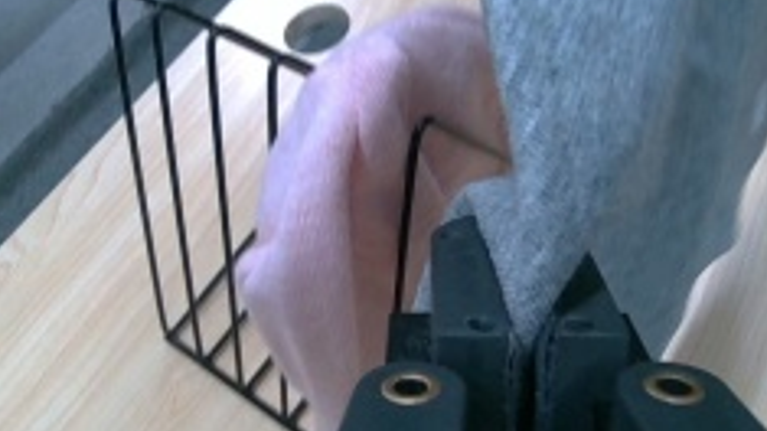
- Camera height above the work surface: 34.8 centimeters
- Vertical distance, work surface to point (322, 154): 18.9 centimeters
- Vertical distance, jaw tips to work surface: 24.6 centimeters
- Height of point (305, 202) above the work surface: 18.1 centimeters
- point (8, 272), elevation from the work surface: 0.0 centimeters
